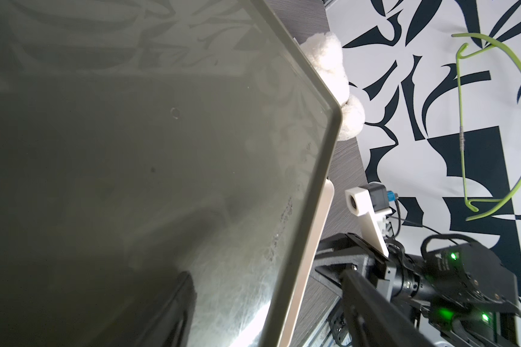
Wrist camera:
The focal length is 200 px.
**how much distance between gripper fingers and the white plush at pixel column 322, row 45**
That's about 0.399m.

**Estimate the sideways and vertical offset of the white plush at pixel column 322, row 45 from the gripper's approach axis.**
Shift 0.107m to the right and 0.110m up.

